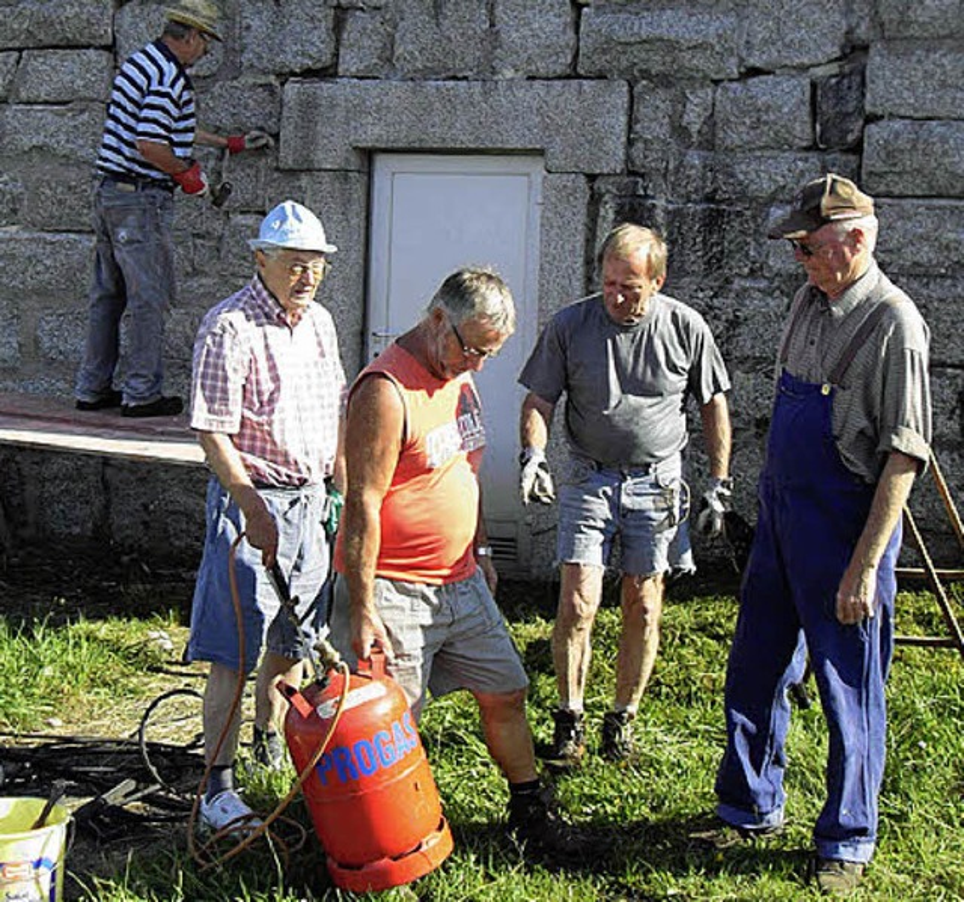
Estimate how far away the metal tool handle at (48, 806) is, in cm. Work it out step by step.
Edges: (62, 780), (37, 829)
Actual span ≈ 13.3 cm
Span in the image = √((62 - 37)² + (829 - 780)²) = 55 px
Focal length ≈ 1540 px
Distance from the camera = focal length · actual span / span in the image = 1540 · 13.3 / 55 = 372.4 cm
